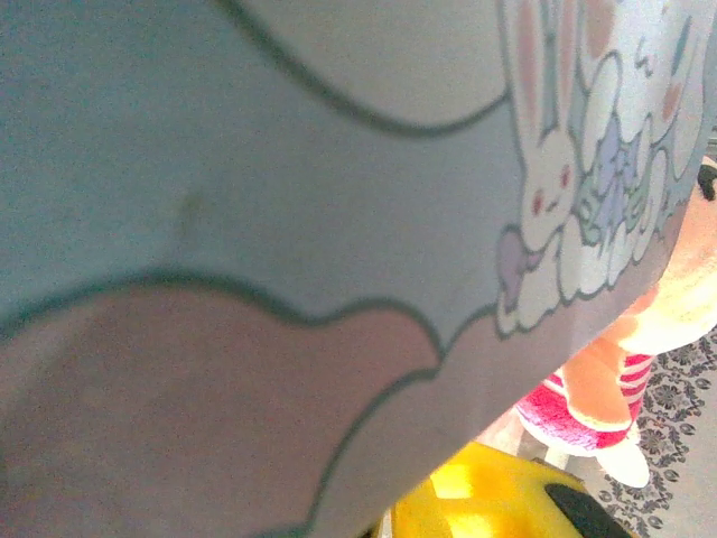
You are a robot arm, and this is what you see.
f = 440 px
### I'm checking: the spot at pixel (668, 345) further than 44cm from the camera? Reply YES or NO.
NO.

